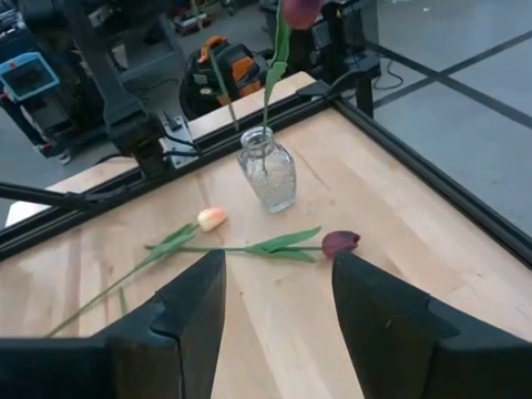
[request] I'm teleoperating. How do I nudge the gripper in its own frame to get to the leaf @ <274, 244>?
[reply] 2.5 cm right, 17.0 cm down, 34.2 cm forward
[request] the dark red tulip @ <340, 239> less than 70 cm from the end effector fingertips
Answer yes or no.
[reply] yes
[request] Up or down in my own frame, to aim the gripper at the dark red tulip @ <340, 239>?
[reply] down
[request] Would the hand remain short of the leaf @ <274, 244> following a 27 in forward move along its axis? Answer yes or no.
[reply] no
